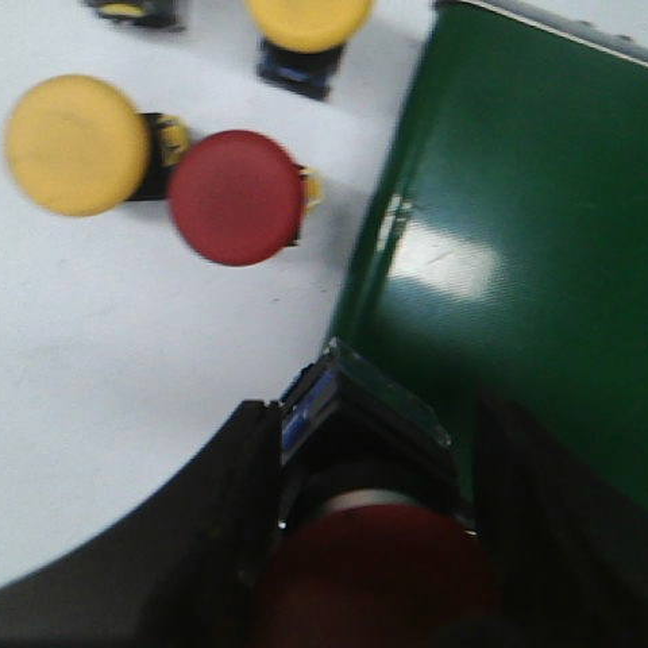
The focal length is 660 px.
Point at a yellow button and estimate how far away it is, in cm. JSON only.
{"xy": [74, 138], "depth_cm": 18.1}
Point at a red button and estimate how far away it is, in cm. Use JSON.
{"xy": [236, 195], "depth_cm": 18.6}
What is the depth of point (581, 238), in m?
0.20
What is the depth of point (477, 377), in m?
0.20
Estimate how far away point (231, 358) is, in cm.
26.6
